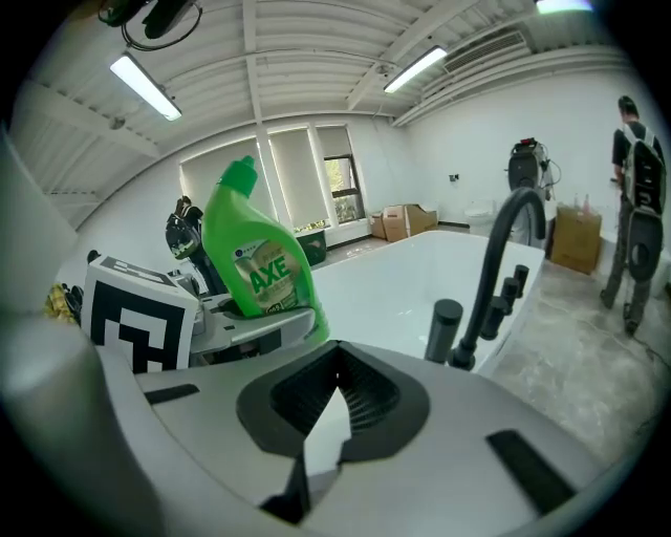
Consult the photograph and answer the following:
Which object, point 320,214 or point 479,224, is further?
point 320,214

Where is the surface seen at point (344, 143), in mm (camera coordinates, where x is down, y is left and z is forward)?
(-2561, -117, 2787)

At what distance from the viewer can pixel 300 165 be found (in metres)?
2.616

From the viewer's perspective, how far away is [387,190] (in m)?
3.197

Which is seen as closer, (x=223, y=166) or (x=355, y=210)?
(x=223, y=166)

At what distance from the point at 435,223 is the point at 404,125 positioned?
8.575ft

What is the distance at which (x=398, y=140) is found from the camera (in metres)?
2.916

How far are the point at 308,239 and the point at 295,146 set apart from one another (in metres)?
1.864

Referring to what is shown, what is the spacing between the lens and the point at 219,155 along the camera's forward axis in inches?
81.14

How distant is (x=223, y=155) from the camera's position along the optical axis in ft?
6.858

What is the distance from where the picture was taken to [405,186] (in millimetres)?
3256

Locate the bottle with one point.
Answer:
(257, 257)

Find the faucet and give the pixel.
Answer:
(491,264)

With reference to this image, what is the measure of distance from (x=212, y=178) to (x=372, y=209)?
319.0cm

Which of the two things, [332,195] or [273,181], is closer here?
[273,181]

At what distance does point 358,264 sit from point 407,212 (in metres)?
1.848

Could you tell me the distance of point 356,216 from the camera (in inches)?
138.21

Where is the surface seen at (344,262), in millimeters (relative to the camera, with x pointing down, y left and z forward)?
(-19, -29, 801)

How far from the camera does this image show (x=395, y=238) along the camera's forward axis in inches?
101.95
